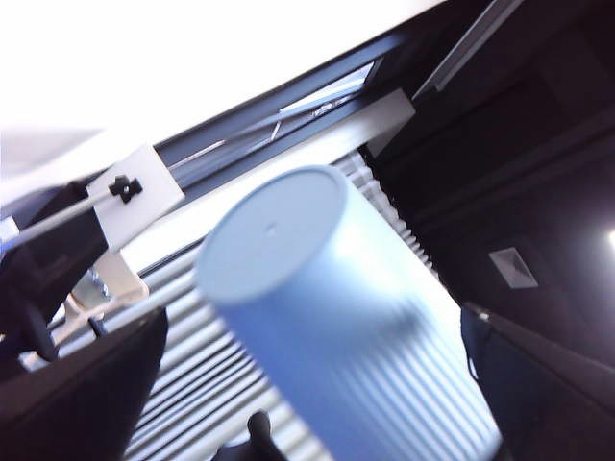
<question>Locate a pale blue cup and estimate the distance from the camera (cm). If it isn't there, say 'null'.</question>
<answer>(327, 317), 13.3 centimetres</answer>
